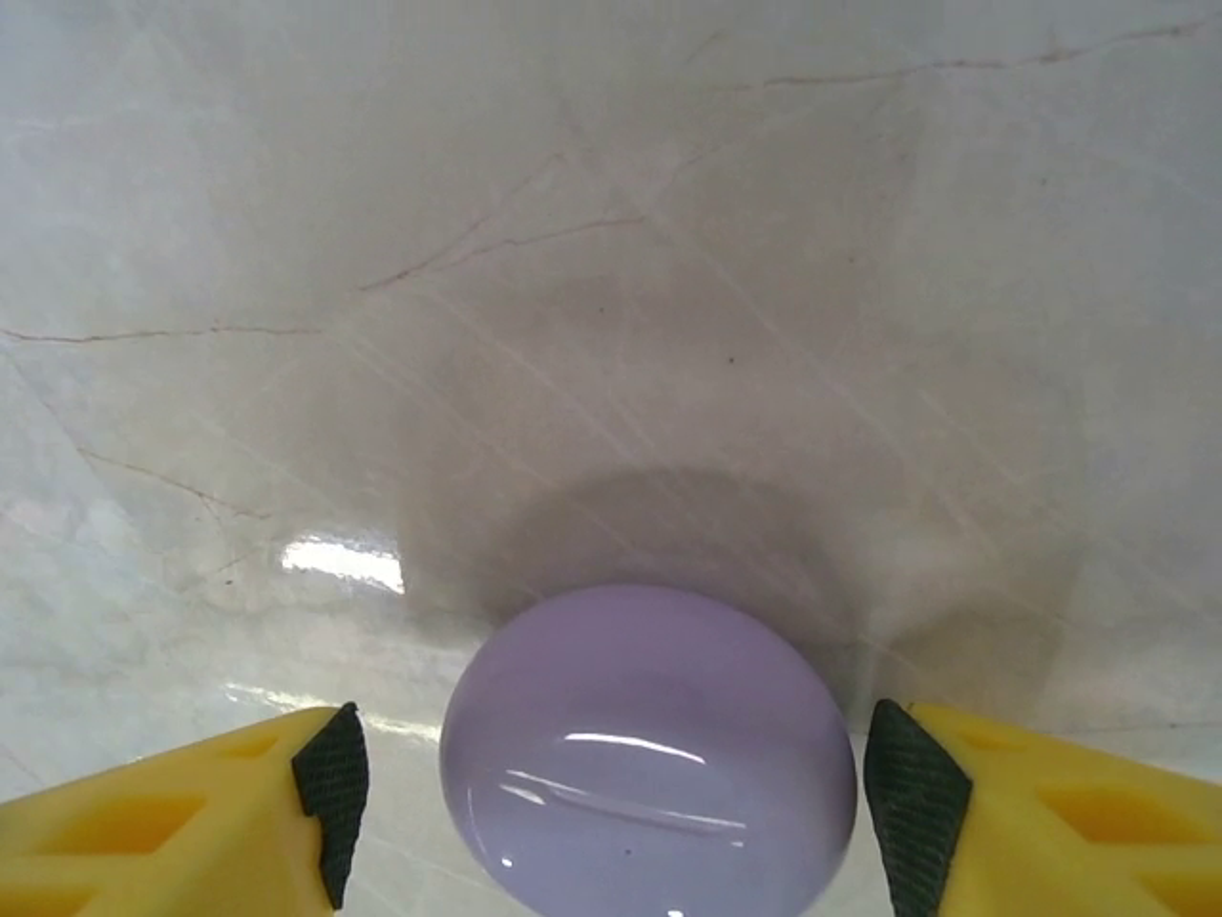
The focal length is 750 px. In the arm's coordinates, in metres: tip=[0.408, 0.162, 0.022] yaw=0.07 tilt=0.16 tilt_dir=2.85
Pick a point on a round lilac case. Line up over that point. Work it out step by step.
Round lilac case: at (646, 755)
Where the gripper would land: (614, 744)
Gap right in the image ≈ 0.005 m
Gap up in the image ≈ 0.010 m
Image right, in the arm's axes = (cos(yaw), sin(yaw)) = (cos(0.07), sin(0.07)) = (0.998, 0.070)
Image up, in the arm's axes = (-sin(yaw), cos(yaw)) = (-0.070, 0.998)
Move = gap right × image right + gap up × image up = 0.005 × (0.998, 0.070) + 0.010 × (-0.070, 0.998) = (0.004, 0.010) m
New position = tip + move = (0.408, 0.162) + (0.004, 0.010) = (0.412, 0.172) m
Distance to move = √(0.004² + 0.010²) = 0.011 m
Lined up to begin with (within 0.02 m)? 0.011 < 0.02, so yes
